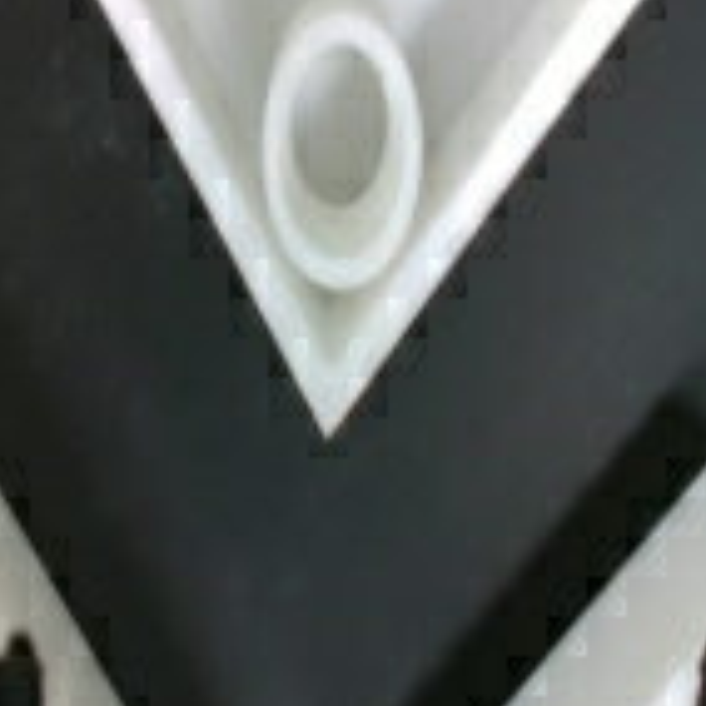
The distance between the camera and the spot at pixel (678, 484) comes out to 21cm.
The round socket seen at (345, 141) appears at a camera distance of 19cm.
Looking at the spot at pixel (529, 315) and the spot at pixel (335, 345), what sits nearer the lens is the spot at pixel (335, 345).
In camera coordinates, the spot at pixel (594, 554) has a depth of 21cm.
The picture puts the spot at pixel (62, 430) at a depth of 20cm.
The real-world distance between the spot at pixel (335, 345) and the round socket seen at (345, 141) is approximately 3cm.
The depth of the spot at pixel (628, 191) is 20cm.
